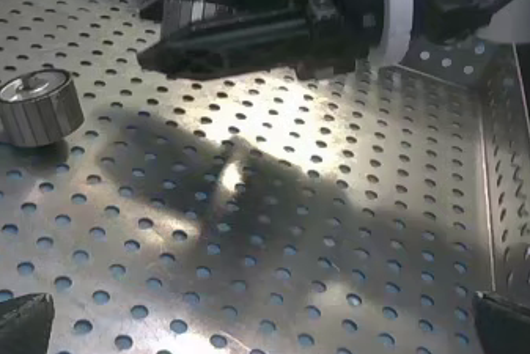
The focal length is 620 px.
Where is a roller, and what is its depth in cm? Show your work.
Location: (36, 107)
Endpoints: (1, 122), (77, 96)
Apparent size = √((77 − 1)² + (122 − 96)²) = 80 px
Real size ≈ 3.5 cm
Depth = focal length × real size ÷ apparent size = 620 × 3.5 ÷ 80 = 27.1 cm
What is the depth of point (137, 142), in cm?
30.1
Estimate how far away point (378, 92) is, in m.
0.388
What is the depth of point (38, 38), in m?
0.359
